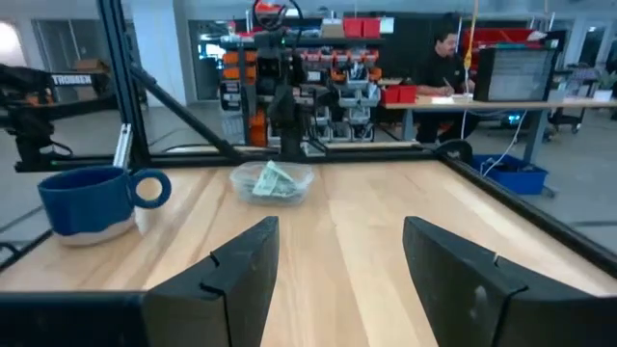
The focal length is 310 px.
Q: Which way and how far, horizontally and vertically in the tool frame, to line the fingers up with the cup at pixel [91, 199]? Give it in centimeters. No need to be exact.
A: Left: 30 centimeters / down: 12 centimeters.
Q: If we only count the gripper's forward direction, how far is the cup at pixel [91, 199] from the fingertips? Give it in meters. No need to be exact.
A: 0.28 meters.
